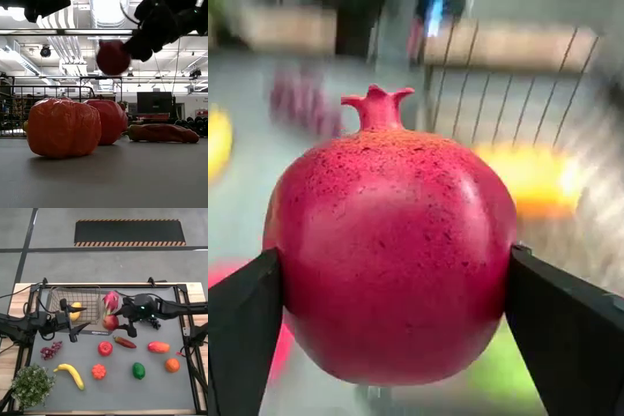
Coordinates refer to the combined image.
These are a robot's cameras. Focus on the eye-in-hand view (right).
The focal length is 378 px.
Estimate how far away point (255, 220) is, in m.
0.366
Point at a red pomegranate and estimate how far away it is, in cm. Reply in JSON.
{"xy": [392, 272], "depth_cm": 8.8}
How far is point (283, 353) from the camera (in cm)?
24.5
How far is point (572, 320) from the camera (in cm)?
7.4
